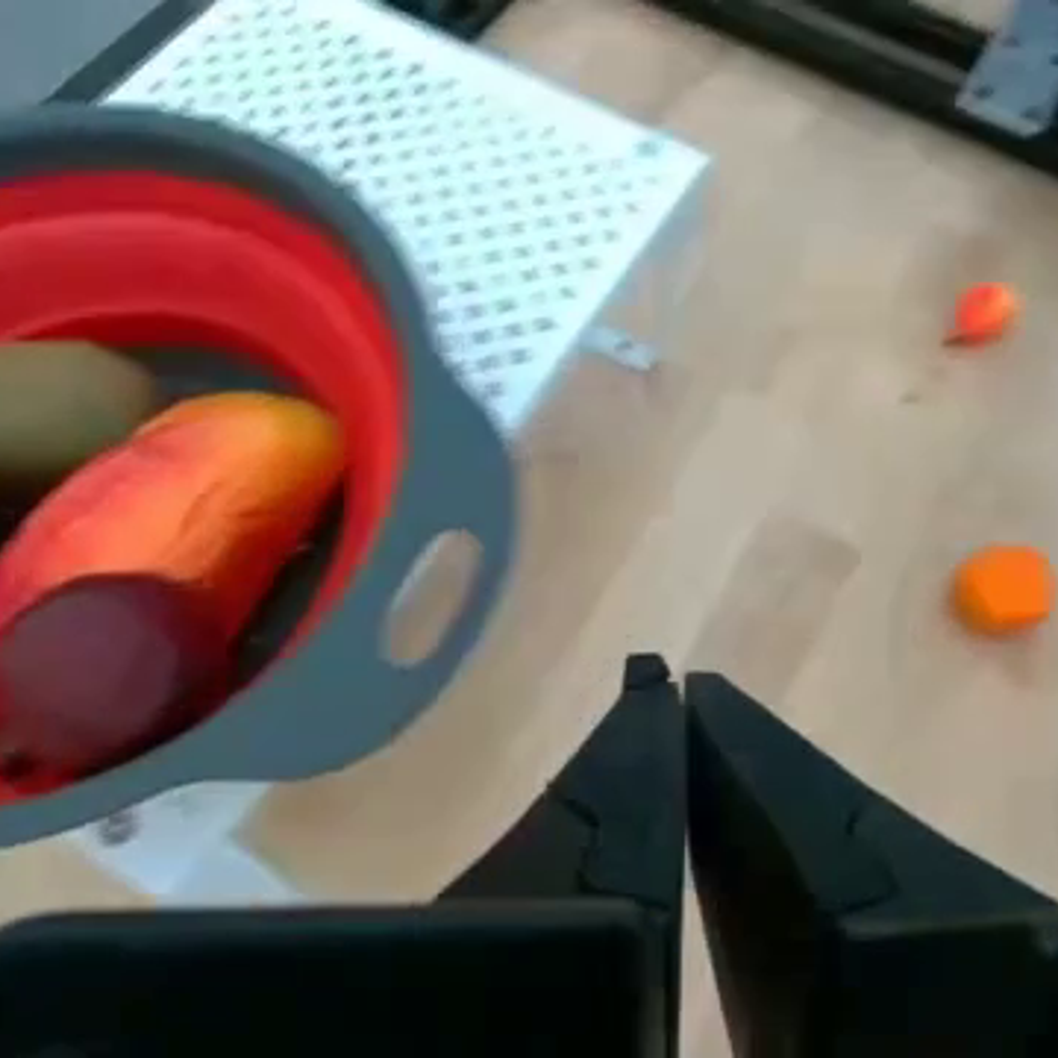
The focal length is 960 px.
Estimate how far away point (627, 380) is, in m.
0.489
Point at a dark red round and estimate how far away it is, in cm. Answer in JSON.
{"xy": [89, 668], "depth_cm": 19.1}
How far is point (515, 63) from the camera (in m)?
0.582
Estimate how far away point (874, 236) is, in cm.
53.5
